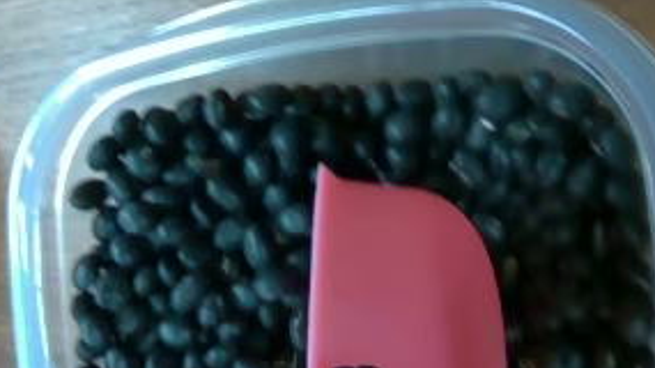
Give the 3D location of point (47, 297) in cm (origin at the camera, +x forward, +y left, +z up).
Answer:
(19.3, 7.2, -2.9)

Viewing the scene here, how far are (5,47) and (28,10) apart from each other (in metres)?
0.019

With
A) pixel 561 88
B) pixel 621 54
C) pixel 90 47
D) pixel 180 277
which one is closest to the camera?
pixel 621 54

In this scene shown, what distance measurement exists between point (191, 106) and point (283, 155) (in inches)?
1.05

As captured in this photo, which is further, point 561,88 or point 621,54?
point 561,88

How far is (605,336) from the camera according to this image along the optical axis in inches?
6.53

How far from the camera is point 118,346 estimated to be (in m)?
0.192

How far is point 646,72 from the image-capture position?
12.3cm

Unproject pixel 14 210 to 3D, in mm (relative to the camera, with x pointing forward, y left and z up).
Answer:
(190, 79, -7)

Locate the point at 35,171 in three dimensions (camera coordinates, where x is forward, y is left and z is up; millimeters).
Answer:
(189, 74, 3)

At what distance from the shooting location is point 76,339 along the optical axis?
195 millimetres

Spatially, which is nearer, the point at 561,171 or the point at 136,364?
the point at 561,171

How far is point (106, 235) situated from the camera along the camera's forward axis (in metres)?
0.197

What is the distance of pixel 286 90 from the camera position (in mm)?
184

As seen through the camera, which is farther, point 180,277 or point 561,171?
point 180,277

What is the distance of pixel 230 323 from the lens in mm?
184

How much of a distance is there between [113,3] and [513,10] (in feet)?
0.586

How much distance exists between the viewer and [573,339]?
0.167 metres

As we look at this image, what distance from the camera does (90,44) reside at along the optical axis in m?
0.274

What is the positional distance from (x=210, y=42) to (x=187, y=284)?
2.43 inches

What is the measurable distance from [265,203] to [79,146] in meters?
0.051

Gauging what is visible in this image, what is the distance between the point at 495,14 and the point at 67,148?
0.114 metres

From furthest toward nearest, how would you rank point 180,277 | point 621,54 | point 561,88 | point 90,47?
point 90,47
point 180,277
point 561,88
point 621,54
